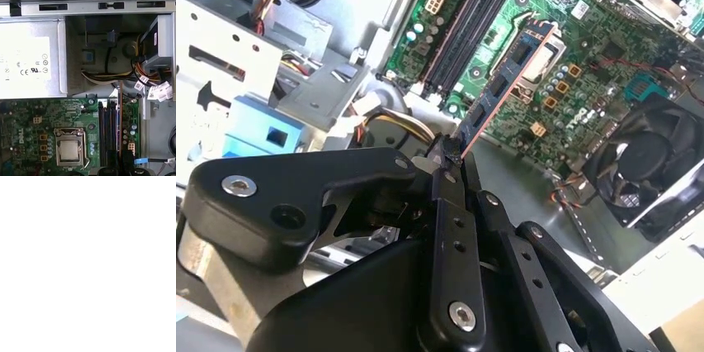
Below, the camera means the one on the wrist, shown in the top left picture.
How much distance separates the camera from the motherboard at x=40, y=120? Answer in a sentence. The motherboard at x=40, y=120 lies at roughly 0.362 m from the camera.
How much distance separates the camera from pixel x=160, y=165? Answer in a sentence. Pixel x=160, y=165 lies at roughly 0.358 m from the camera.
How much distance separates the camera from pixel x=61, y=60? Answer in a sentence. Pixel x=61, y=60 lies at roughly 0.215 m from the camera.
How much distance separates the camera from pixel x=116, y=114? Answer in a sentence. Pixel x=116, y=114 lies at roughly 0.344 m from the camera.
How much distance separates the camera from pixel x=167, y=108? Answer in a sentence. Pixel x=167, y=108 lies at roughly 0.360 m from the camera.
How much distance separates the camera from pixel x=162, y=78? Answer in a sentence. Pixel x=162, y=78 lies at roughly 0.326 m from the camera.
